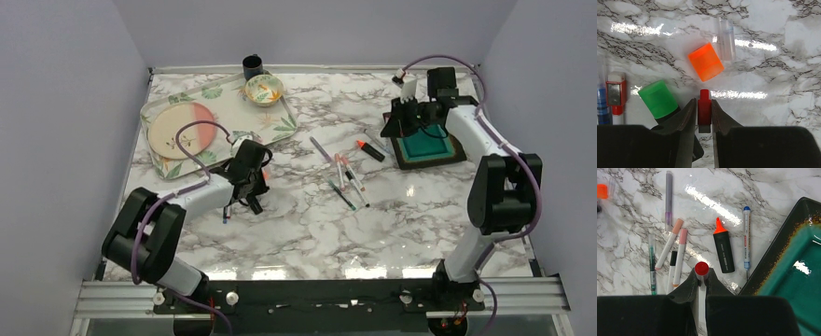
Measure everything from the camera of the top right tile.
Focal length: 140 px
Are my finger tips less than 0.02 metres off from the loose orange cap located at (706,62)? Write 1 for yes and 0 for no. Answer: 0
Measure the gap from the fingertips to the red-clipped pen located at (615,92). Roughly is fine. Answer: 8 centimetres
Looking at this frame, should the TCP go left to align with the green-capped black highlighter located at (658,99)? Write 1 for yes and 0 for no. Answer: 1
